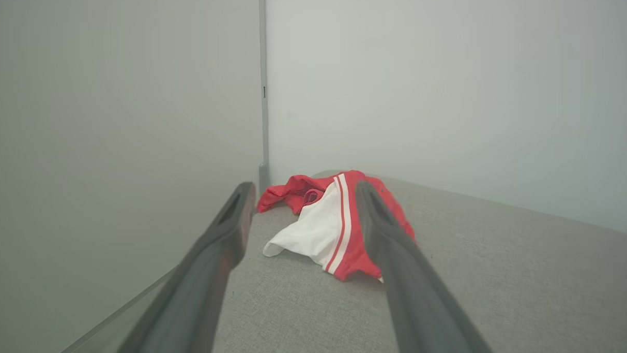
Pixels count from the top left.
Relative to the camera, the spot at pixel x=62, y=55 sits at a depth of 0.385 metres.
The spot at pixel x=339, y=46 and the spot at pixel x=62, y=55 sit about 0.609 metres from each other.
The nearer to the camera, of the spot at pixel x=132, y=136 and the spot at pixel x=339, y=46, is the spot at pixel x=132, y=136.
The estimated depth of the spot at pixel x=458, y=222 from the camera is 0.405 metres.
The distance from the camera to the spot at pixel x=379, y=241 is 0.082 metres.
